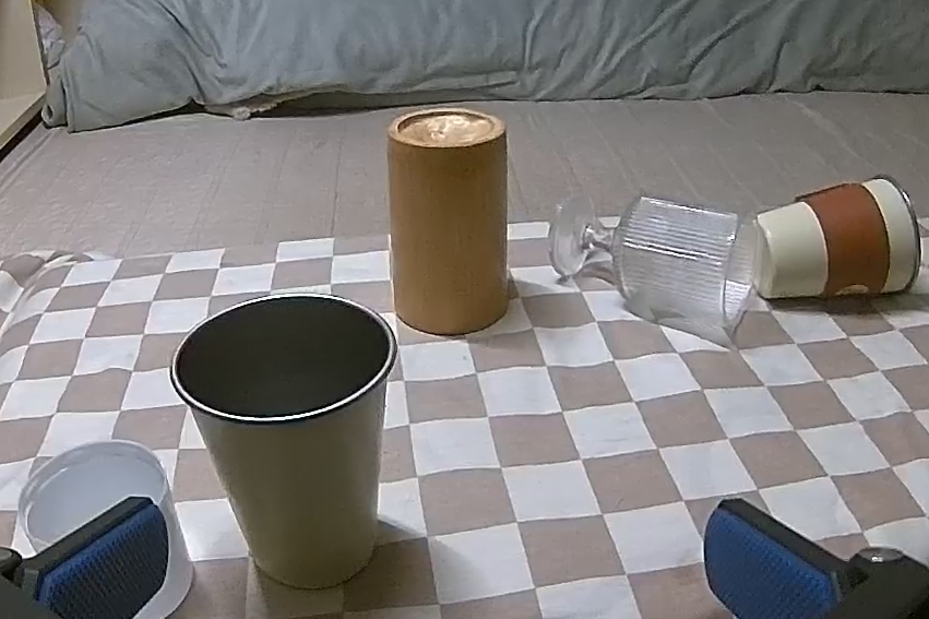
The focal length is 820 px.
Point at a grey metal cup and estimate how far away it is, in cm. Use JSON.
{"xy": [286, 430], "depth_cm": 26.3}
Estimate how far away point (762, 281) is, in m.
0.49
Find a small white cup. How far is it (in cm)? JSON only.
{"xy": [96, 479], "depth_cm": 31.7}
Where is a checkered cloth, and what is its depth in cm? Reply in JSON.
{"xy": [548, 424], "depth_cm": 40.6}
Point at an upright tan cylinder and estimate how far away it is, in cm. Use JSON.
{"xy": [448, 218], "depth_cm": 44.7}
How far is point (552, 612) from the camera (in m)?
0.31
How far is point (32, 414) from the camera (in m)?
0.41
